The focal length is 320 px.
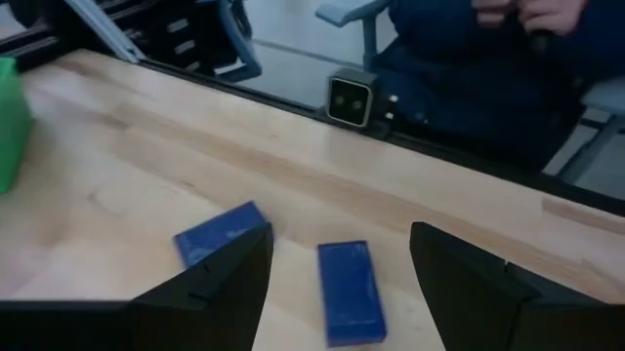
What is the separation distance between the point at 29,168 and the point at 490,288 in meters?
0.370

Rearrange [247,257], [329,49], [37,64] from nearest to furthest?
[247,257] → [37,64] → [329,49]

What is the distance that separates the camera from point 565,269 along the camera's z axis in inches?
8.49

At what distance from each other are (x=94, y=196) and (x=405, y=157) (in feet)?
0.893

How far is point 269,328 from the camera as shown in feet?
0.622

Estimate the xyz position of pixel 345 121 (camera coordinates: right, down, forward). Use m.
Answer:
(0.029, -0.056, 0.313)

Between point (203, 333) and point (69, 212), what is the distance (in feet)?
0.866

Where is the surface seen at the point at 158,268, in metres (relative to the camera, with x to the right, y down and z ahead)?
(-0.108, 0.062, 0.216)

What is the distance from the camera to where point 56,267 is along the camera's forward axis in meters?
0.217

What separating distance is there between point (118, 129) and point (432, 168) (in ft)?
1.028

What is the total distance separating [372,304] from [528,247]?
5.19 inches

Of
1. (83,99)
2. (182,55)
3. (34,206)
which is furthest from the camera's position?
(182,55)

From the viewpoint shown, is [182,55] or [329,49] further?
[329,49]

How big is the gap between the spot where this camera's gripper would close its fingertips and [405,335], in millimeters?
116

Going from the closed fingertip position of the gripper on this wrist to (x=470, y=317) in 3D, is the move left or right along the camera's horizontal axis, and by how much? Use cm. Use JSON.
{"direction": "right", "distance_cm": 2.6}

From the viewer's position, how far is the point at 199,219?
0.804 feet

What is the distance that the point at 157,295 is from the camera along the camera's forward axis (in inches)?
2.30

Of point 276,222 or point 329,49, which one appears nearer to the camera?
point 276,222

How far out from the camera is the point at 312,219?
9.65 inches

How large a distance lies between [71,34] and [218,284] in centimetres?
54.1

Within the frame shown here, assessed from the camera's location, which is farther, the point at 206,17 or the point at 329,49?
the point at 329,49

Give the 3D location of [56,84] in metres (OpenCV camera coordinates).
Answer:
(-0.319, -0.116, 0.385)

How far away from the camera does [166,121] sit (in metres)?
0.333

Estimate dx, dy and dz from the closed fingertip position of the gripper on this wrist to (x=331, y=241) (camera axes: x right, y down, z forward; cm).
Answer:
(0.2, 2.7, 12.2)

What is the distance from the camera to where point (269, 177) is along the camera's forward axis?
0.276 metres

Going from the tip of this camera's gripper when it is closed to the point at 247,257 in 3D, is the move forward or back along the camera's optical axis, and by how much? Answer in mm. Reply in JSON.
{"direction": "back", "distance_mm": 32}

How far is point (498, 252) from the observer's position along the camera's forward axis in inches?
8.86
